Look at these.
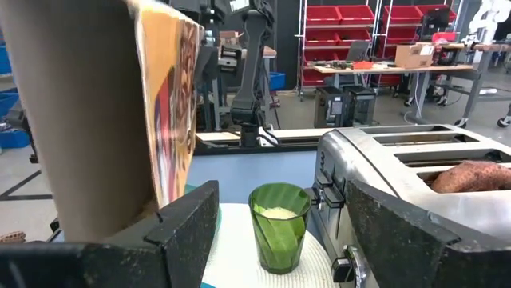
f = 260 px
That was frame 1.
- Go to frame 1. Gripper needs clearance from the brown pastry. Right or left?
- left
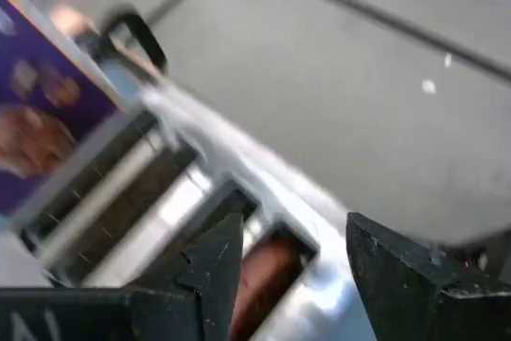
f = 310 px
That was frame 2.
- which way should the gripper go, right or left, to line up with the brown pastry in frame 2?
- left
